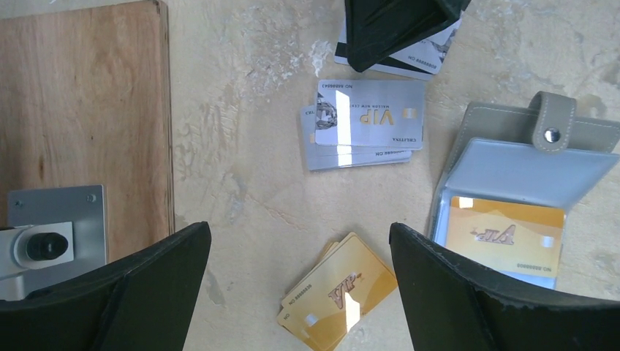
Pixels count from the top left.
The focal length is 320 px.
- Compared with panning right, does panning the camera left carry more or less chance of the card holder at (530, 157) blocking the middle of the view?
= less
- Suppose the robot wants the card holder at (530, 157) dead centre in its view. Should it rotate the camera left or right?
= right
